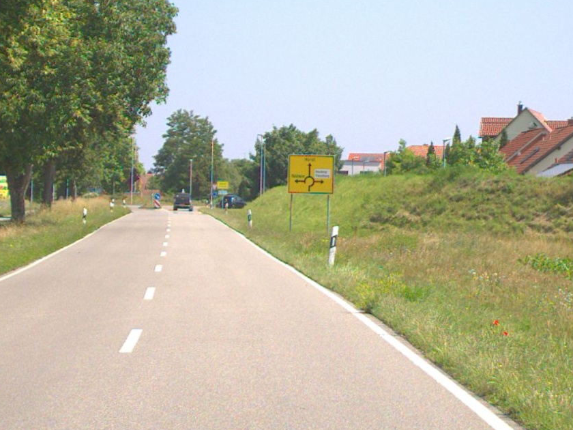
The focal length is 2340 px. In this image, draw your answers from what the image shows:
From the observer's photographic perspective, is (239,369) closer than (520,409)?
No

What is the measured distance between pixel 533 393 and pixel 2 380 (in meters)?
5.26

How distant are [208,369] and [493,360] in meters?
2.69

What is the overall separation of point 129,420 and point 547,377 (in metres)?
3.27

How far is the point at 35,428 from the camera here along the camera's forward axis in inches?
617

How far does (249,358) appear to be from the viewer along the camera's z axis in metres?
22.3

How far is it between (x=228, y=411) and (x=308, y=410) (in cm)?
58

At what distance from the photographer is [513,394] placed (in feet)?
58.5

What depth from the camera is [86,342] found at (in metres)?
24.8

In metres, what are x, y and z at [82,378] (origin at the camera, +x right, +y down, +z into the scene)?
(-1.72, 1.38, 19.82)

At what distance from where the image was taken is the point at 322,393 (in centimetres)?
1830

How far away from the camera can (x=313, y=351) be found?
2337cm

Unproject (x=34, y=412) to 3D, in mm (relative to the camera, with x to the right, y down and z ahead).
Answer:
(-1813, 1413, 16846)

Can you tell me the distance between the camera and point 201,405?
1731 cm

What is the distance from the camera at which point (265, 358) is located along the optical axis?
2227cm

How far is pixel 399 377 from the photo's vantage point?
19.8 metres

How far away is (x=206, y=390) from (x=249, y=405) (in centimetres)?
158

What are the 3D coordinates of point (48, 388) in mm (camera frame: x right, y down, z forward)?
(-1940, 1404, 19023)

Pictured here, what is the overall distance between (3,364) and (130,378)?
2211mm
